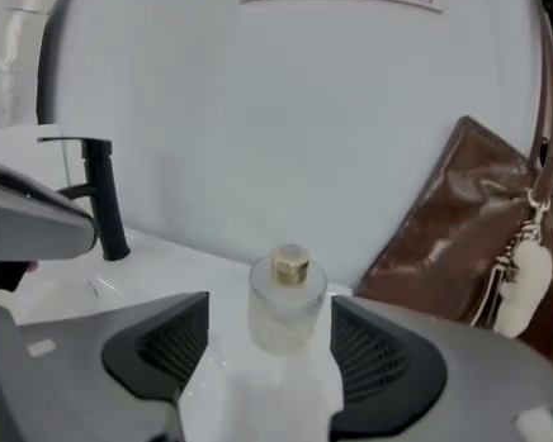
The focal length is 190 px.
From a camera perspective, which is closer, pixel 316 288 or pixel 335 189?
pixel 316 288

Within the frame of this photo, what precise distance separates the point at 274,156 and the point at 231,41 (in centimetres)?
16.4

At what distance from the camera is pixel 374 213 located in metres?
0.21

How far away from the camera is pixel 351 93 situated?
174 millimetres

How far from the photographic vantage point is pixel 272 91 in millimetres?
194

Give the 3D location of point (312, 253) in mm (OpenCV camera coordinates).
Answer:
(48, 44, 252)

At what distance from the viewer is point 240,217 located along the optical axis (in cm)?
26.0

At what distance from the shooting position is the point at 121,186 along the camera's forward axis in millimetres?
303

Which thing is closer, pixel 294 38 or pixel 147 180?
pixel 294 38

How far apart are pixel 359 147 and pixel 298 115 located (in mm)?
77

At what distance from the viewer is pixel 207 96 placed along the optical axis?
213 millimetres

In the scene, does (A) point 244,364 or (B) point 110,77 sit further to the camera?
(B) point 110,77

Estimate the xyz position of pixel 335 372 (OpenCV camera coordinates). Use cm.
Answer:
(5.3, 13.7, 14.7)

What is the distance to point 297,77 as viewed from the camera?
0.18m

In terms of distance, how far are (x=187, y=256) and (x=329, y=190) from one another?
0.721 feet

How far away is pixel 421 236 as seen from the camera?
0.18 m

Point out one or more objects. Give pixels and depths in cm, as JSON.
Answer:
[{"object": "bottle", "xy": [283, 303], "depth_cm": 14.9}]

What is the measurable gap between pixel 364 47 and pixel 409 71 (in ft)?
0.18
